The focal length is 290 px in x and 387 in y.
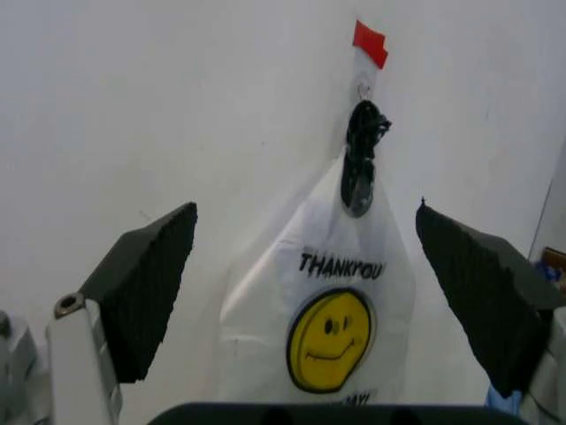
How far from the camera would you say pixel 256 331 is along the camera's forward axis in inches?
13.59

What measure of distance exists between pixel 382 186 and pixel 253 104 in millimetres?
213

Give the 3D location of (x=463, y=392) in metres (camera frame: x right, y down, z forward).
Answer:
(0.400, 0.287, 0.616)

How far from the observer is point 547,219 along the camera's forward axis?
23.96 inches

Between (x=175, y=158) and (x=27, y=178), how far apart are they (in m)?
0.141

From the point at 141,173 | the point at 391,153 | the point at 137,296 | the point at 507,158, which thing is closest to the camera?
the point at 137,296

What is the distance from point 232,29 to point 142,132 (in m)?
0.133

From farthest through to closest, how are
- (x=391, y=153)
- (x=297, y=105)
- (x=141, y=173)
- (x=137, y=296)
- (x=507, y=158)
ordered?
(x=507, y=158)
(x=391, y=153)
(x=297, y=105)
(x=141, y=173)
(x=137, y=296)

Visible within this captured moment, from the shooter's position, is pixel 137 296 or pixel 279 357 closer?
pixel 137 296

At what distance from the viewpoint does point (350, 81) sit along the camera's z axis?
0.391m

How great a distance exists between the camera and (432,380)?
22.30 inches

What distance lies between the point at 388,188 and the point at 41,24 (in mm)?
444

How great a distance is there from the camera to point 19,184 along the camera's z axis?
0.283m

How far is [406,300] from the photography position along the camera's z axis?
0.463 metres

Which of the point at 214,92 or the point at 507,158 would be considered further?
the point at 507,158

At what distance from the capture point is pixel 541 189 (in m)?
0.587

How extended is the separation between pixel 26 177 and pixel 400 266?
0.480m

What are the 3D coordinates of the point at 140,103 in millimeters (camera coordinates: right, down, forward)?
(-150, -91, 308)

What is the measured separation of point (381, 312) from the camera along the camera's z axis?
442 mm

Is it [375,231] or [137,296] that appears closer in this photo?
[137,296]

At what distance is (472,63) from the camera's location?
463mm

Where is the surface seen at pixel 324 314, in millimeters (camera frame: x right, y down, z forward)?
(58, 97, 377)

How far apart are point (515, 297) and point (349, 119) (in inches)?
13.55
